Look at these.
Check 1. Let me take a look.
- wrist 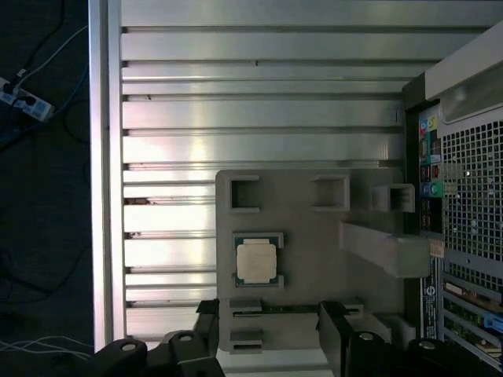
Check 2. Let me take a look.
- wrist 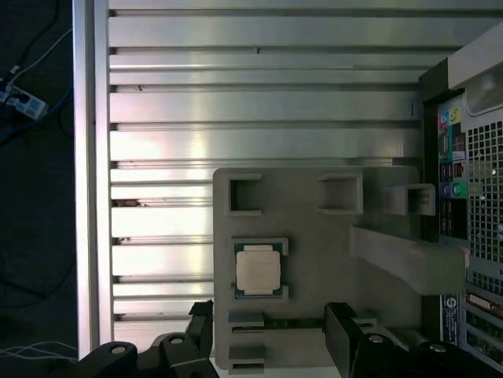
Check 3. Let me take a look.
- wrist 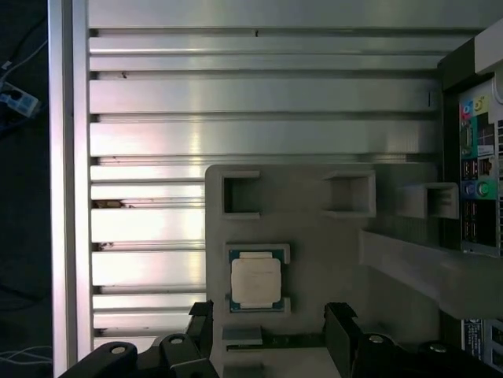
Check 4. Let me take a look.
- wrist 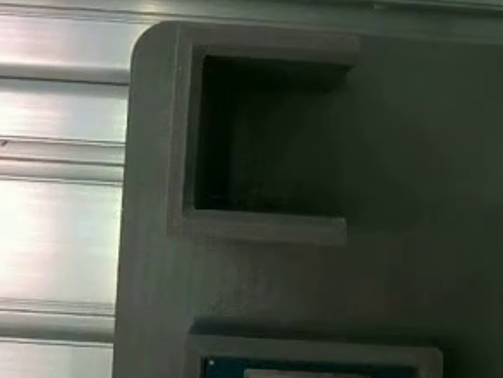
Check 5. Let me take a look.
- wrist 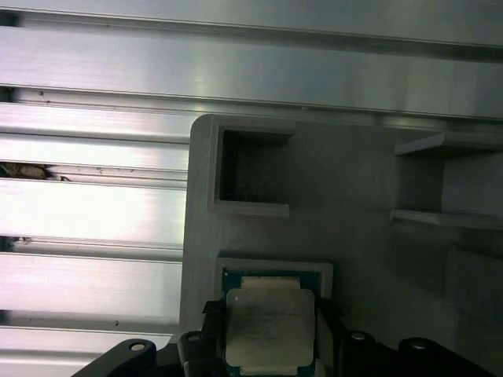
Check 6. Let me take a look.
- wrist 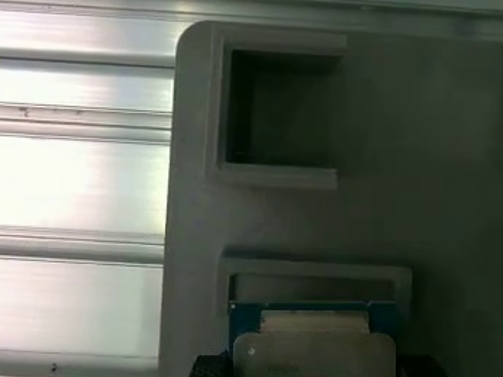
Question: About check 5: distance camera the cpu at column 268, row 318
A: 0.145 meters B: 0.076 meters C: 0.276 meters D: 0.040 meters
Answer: A

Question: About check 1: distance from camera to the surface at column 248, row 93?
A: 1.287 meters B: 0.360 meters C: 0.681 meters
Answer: B

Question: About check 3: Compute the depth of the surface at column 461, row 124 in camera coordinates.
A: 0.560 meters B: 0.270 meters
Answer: B

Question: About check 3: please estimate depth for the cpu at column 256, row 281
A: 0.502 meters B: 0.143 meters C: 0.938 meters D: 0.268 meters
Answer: D

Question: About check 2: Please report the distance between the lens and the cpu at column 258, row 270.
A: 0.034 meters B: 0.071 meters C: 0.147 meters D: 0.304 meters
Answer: D

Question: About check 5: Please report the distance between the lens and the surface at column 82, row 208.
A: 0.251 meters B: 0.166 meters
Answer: B

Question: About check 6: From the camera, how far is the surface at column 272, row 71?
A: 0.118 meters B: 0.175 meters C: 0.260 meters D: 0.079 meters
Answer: B

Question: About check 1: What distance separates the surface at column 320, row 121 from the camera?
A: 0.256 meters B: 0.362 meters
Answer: B

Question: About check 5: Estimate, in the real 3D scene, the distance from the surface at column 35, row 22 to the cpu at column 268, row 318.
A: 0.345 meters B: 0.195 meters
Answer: B

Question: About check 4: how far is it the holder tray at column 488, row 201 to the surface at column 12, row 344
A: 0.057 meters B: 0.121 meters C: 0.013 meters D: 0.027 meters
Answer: B

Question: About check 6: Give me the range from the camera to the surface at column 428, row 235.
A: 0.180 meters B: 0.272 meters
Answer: A

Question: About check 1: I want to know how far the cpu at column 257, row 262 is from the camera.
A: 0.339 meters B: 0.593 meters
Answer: A

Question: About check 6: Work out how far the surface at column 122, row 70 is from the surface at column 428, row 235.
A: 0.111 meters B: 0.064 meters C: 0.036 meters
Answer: A

